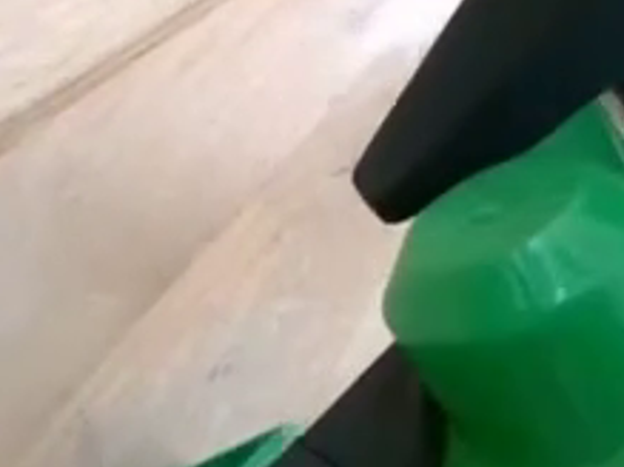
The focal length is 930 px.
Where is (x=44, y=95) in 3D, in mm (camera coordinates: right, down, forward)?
(-60, -32, 229)

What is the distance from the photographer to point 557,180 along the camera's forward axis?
0.280ft

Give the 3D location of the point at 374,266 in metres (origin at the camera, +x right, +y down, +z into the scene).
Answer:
(0.020, 0.010, 0.287)

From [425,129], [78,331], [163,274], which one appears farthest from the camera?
[163,274]

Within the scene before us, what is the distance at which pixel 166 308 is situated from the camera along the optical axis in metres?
0.226

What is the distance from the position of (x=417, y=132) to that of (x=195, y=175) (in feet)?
0.520

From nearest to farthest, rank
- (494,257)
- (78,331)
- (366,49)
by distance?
1. (494,257)
2. (78,331)
3. (366,49)

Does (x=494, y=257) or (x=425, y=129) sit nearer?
(x=494, y=257)

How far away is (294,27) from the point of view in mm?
313

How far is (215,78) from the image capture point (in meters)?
0.273

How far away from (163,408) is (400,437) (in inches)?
5.60

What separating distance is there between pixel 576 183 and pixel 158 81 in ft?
0.621

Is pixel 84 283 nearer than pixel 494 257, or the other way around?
pixel 494 257

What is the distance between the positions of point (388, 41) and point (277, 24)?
0.197ft

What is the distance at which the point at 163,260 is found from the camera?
9.16 inches

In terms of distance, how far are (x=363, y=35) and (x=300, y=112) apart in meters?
0.063

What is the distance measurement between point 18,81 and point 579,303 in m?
0.180

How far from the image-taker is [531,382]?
77 millimetres

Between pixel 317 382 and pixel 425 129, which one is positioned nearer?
pixel 425 129

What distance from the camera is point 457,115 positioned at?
0.313ft

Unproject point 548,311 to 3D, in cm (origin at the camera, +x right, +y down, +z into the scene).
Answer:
(2.0, 0.7, 7.5)

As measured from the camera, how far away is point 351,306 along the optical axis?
272mm

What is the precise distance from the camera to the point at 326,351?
0.257m
